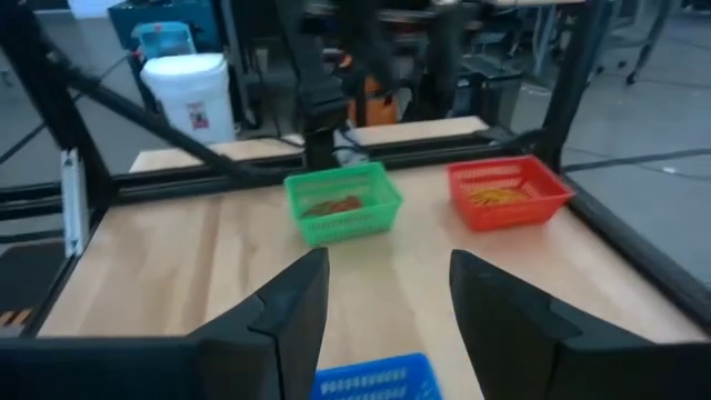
From where the picture was taken, the surface at column 563, row 31 is about 130.3 inches away.
The surface at column 411, row 349 appears at a camera distance of 15.0 inches.
Looking at the surface at column 528, row 79 and the surface at column 389, row 255, what sits nearer the lens is the surface at column 389, row 255.
Measured from the camera, the surface at column 180, row 227 is 21.3 inches away.
Relative to the camera, the surface at column 498, row 347 sits at a depth of 3.1 inches.
Measured from the camera, the surface at column 642, row 212 is 73.7 inches away.
A straight line from the surface at column 642, row 212 to the surface at column 389, row 255 would be 79.0 inches long.
From the surface at column 411, row 349 to the surface at column 563, row 31 it is 152.6 inches.
